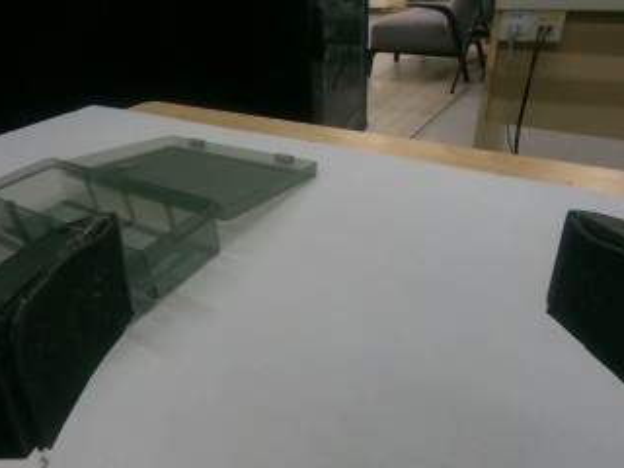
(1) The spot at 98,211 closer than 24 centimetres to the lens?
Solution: no
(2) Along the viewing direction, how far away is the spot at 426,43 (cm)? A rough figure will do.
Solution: 287 centimetres
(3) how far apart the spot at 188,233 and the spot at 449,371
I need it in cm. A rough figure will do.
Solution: 17 centimetres
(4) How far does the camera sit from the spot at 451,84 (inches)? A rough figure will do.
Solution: 125 inches
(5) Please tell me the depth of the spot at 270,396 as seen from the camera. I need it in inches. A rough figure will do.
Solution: 8 inches
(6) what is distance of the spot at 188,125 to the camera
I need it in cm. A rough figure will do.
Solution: 57 centimetres
